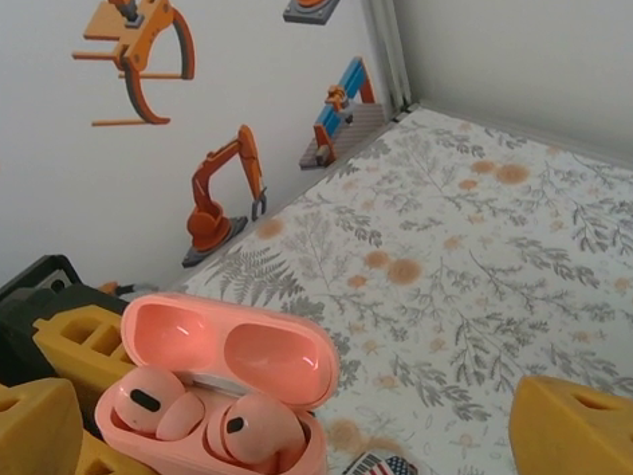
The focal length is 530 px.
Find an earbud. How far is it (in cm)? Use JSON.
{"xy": [152, 404], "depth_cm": 12.4}
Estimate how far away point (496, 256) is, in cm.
59.0
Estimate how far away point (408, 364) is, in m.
0.525
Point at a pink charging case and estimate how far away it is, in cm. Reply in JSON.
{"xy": [239, 350], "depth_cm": 13.1}
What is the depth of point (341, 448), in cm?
48.1
